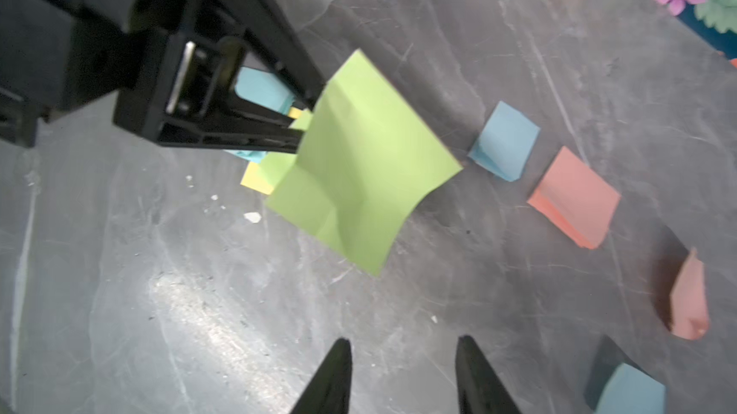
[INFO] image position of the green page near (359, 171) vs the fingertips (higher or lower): higher
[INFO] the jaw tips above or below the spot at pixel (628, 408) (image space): above
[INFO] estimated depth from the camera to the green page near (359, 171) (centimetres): 13.5
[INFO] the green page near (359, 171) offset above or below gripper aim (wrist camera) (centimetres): 3.5 up
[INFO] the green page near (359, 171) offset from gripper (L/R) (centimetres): 1.8 left
